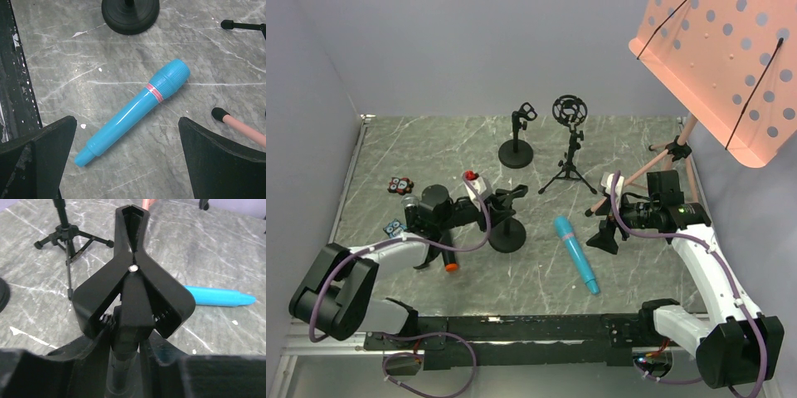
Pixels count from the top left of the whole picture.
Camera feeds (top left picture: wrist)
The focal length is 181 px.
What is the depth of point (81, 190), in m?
0.301
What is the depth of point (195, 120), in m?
0.302
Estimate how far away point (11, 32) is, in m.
0.363
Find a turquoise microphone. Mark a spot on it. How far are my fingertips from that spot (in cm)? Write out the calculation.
Where the fingertips would meet: pixel (125, 121), depth ~ 14.9 cm
Turquoise microphone: pixel (136, 110), depth ~ 27.9 cm
Ahead = object depth - fingertip depth = 27.9 - 14.9 = 13.0 cm
Right of the fingertips ~ 1.1 cm
Down from the fingertips ~ -0.1 cm
Total distance = sqrt(ahead**2 + right**2 + down**2) = sqrt(13.0**2 + 1.1**2 + (-0.1)**2) = 13.0 cm
